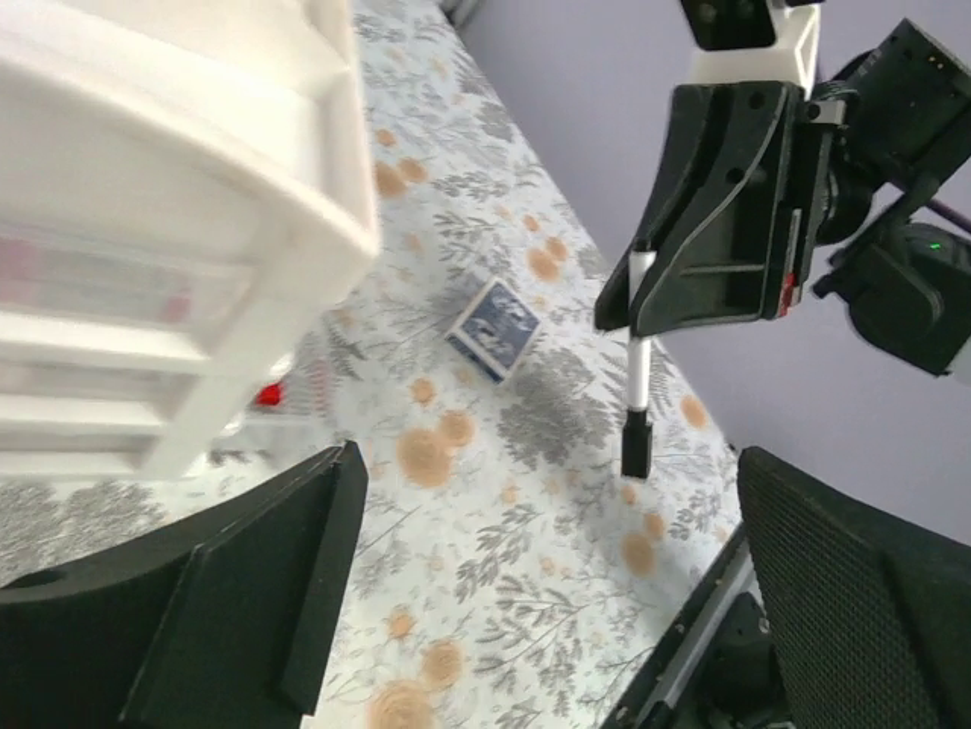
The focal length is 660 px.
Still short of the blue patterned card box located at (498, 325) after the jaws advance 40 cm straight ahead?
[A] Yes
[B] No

[B]

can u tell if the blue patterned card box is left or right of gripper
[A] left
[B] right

[A]

